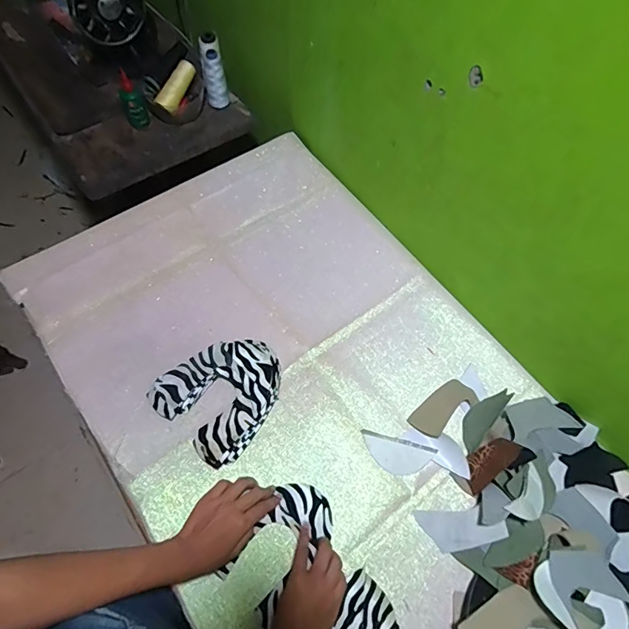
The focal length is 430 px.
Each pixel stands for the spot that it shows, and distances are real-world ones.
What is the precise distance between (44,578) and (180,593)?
0.737ft

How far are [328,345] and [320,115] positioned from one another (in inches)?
18.13

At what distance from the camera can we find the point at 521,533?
0.572 meters

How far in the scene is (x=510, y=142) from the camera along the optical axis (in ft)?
1.682

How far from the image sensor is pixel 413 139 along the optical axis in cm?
65.6

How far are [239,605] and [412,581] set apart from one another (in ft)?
0.751

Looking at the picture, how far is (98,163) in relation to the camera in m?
0.883

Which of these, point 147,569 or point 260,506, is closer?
point 147,569

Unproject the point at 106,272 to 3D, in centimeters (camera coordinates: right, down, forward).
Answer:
(-37.1, -7.5, 76.1)

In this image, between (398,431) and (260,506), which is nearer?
(260,506)

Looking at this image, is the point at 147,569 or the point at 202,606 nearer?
the point at 147,569

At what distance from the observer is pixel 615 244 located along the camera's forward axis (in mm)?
471

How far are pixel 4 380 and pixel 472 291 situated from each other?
1454 mm

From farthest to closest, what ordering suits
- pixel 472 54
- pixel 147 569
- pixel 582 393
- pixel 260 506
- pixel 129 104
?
pixel 129 104 > pixel 582 393 > pixel 260 506 > pixel 472 54 > pixel 147 569

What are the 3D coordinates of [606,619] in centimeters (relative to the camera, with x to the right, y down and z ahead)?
(34.5, 36.1, 50.5)

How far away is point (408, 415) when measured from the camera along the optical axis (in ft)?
2.174

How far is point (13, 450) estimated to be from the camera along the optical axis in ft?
4.337

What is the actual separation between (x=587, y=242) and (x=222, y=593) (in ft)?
2.039

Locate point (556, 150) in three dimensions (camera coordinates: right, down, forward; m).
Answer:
(0.264, -0.178, 0.466)

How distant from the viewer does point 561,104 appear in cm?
43.7

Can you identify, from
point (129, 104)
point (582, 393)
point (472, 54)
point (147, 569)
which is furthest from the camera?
point (129, 104)

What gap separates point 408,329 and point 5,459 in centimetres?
132.1

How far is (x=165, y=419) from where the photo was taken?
25.36 inches
